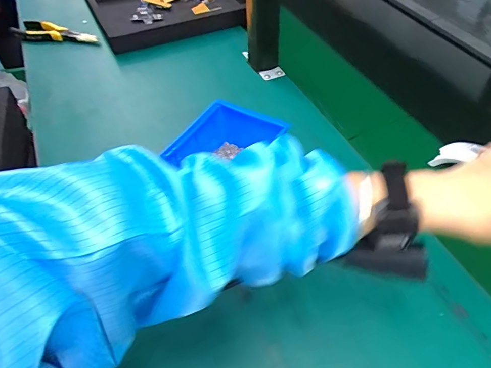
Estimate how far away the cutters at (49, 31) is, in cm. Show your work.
Edges: (10, 30), (94, 35)
Actual size ≈ 15.4 cm
Apparent size = sqrt((94 - 10)^2 + (35 - 30)^2) = 84 px
Focal length ≈ 370 px
Depth = focal length * actual size / apparent size = 370 * 15.4 / 84 = 67.8 cm
